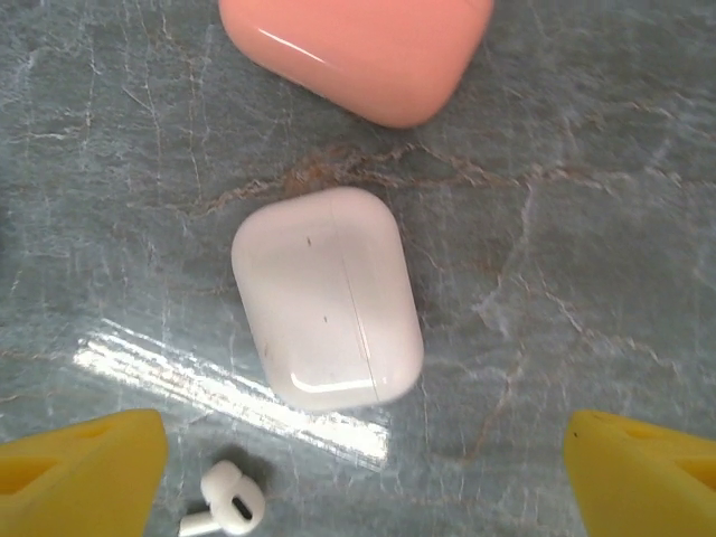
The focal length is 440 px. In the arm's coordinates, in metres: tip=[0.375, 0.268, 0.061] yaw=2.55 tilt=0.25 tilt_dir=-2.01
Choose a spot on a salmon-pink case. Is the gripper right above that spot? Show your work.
Salmon-pink case: at (358, 50)
Spot straight below the gripper: (367, 381)
Gap right in the picture ≈ -0.002 m
Gap up in the picture ≈ 0.080 m
Picture right, in the arm's axes = (cos(yaw), sin(yaw)) = (cos(2.55), sin(2.55)) = (-0.830, 0.558)
Picture up, in the arm's axes = (-sin(yaw), cos(yaw)) = (-0.558, -0.830)
Move = gap right × picture right + gap up × picture up = -0.002 × (-0.830, 0.558) + 0.080 × (-0.558, -0.830) = (-0.043, -0.068) m
Goal = tip + move = (0.375, 0.268) + (-0.043, -0.068) = (0.332, 0.200) m
Length of the move = √((-0.043)² + (-0.068)²) = 0.080 m
Lined up (within 0.02 m)? 0.080 ≥ 0.02, so no
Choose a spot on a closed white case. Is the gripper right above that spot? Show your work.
Closed white case: at (328, 295)
Spot straight below the gripper: (367, 381)
Gap right in the picture ≈ -0.010 m
Gap up in the picture ≈ 0.024 m
Picture right, in the arm's axes = (cos(yaw), sin(yaw)) = (cos(2.55), sin(2.55)) = (-0.830, 0.558)
Picture up, in the arm's axes = (-sin(yaw), cos(yaw)) = (-0.558, -0.830)
Move = gap right × picture right + gap up × picture up = -0.010 × (-0.830, 0.558) + 0.024 × (-0.558, -0.830) = (-0.005, -0.026) m
Goal = tip + move = (0.375, 0.268) + (-0.005, -0.026) = (0.370, 0.242) m
Length of the move = √((-0.005)² + (-0.026)²) = 0.026 m
Lined up (within 0.02 m)? 0.026 ≥ 0.02, so no
